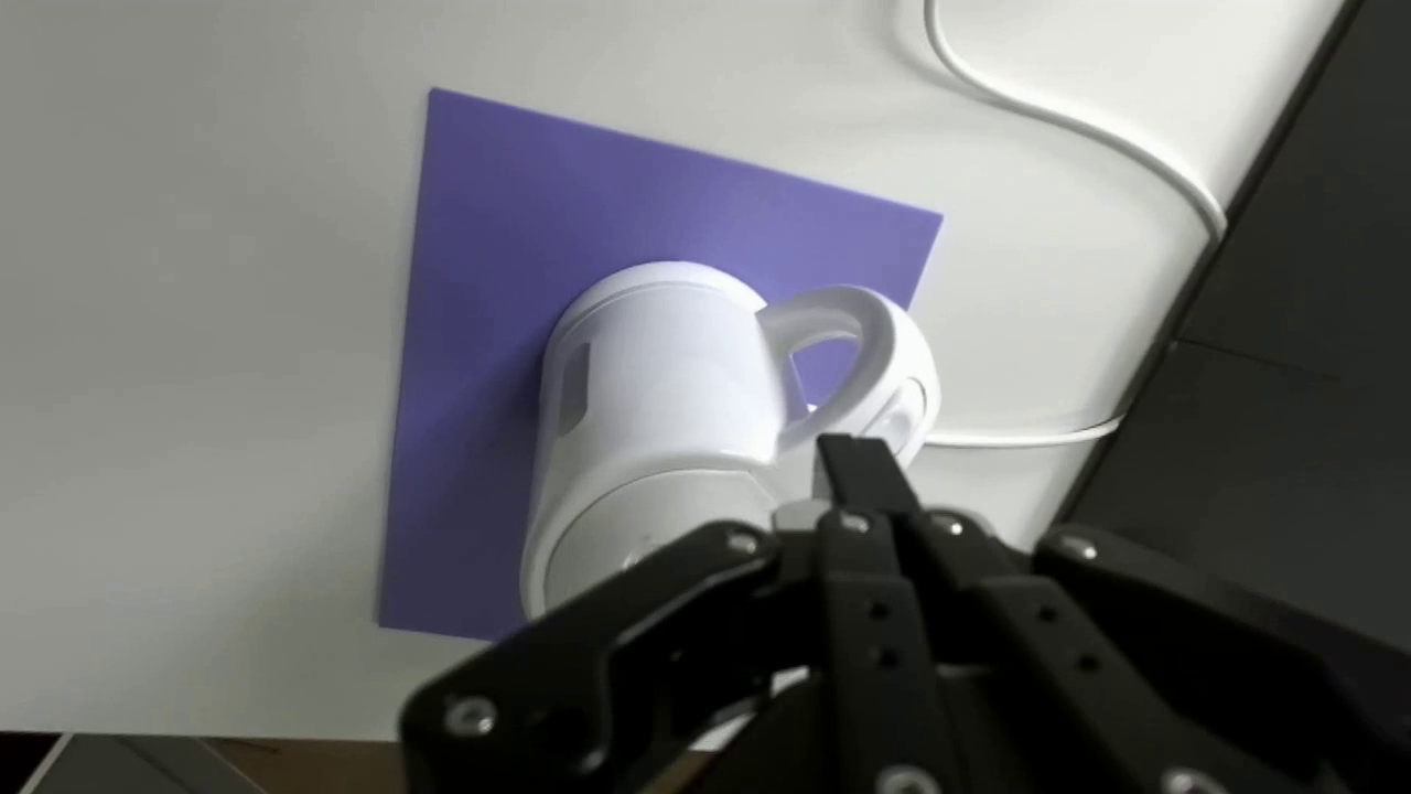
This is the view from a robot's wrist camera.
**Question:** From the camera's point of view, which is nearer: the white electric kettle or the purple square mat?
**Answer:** white electric kettle

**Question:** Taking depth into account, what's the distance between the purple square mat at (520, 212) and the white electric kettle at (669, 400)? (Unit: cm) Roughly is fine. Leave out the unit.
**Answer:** 16

